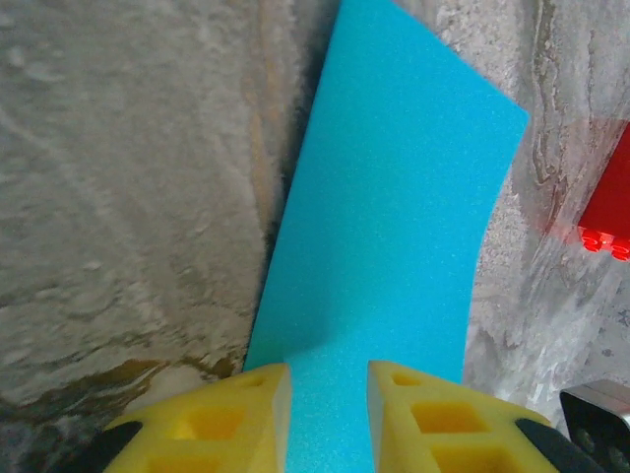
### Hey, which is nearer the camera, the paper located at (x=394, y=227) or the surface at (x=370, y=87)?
The surface at (x=370, y=87) is nearer the lens.

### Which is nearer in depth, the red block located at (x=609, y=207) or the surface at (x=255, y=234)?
Closer: the surface at (x=255, y=234)

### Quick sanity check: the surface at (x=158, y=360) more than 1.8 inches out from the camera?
Yes

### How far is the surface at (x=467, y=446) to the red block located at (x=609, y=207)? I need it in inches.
Roughly 9.4 inches.

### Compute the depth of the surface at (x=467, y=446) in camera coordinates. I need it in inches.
Approximately 2.2 inches.

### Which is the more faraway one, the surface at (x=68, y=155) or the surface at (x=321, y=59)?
The surface at (x=321, y=59) is farther.

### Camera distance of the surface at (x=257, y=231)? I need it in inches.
I'd say 2.9 inches.

